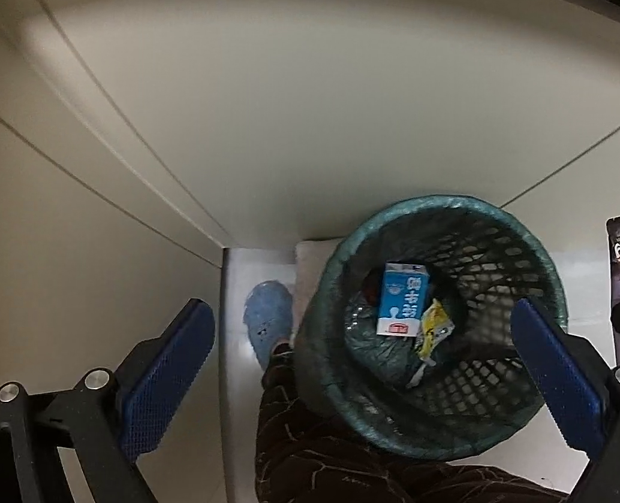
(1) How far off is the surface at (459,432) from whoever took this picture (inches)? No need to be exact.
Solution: Around 13 inches.
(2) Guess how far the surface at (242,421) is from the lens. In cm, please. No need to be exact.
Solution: Around 79 centimetres.
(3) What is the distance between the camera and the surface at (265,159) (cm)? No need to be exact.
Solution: Around 31 centimetres.
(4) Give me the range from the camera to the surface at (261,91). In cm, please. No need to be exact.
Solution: Around 21 centimetres.
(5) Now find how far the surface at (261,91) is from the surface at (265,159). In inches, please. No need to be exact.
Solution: Around 4 inches.
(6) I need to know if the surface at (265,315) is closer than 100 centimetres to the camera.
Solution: Yes.
